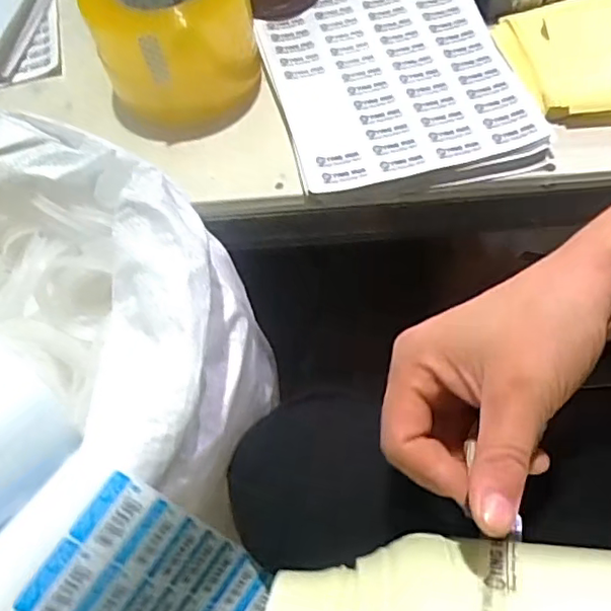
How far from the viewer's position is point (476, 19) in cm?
58.9

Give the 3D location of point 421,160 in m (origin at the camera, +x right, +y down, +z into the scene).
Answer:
(0.094, -0.117, 0.497)

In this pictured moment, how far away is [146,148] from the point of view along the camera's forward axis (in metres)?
0.562

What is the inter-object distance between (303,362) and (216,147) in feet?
1.954

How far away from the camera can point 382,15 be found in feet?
1.985

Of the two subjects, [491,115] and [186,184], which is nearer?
[491,115]

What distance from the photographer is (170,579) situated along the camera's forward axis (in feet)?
1.095

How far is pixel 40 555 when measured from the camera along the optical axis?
278 mm

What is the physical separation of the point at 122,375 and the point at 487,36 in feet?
1.501

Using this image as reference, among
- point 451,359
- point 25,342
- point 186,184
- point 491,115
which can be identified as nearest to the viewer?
point 451,359

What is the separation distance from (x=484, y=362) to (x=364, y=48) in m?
0.422

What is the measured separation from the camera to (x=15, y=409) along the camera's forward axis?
12.32 inches

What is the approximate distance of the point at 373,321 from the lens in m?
1.077

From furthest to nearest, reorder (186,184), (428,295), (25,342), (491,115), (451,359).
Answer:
(428,295), (186,184), (491,115), (25,342), (451,359)

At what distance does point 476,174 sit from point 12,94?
17.88 inches

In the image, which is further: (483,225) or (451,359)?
(483,225)

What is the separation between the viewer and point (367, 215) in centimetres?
54.1

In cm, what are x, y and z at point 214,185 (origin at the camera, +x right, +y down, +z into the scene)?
(-8.2, -10.9, 57.1)

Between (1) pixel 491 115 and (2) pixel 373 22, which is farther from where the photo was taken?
(2) pixel 373 22

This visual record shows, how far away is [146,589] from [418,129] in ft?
1.305

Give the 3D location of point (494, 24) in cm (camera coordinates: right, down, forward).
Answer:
(18.3, -27.0, 59.6)

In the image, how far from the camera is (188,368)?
13.06 inches

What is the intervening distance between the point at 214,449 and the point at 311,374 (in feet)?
2.466
